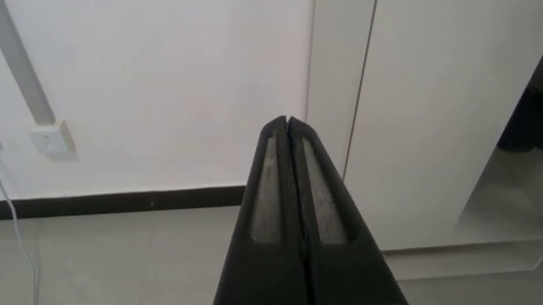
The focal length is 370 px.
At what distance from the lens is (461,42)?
382mm

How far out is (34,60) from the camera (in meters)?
0.560

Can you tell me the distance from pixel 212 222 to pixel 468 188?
18.93 inches

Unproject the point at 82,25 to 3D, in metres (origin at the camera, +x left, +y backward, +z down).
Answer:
(0.286, -0.537, -0.191)

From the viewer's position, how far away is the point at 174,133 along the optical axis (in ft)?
2.224

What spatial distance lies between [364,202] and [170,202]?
0.420m

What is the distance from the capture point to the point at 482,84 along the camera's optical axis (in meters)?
0.421

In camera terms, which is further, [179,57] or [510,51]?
[179,57]

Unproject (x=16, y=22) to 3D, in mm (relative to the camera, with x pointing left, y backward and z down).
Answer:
(379, -522, -193)

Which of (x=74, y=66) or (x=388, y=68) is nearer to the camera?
(x=388, y=68)

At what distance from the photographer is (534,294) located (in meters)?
0.718

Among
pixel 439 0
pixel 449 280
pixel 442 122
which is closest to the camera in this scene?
pixel 439 0

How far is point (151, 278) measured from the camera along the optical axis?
2.278ft

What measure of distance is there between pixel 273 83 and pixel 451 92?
11.69 inches

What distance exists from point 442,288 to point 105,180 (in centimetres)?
69.0

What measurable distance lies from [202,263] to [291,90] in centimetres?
37.5

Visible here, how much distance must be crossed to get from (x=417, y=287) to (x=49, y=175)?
743mm

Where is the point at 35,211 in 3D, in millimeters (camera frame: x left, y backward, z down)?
(489, -740, 122)

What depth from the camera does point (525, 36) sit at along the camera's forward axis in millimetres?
389

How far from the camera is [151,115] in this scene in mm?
648

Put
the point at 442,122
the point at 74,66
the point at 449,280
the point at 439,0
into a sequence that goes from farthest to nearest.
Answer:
1. the point at 449,280
2. the point at 74,66
3. the point at 442,122
4. the point at 439,0

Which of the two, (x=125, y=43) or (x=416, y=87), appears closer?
(x=416, y=87)

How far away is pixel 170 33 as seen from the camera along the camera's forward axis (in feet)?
1.846
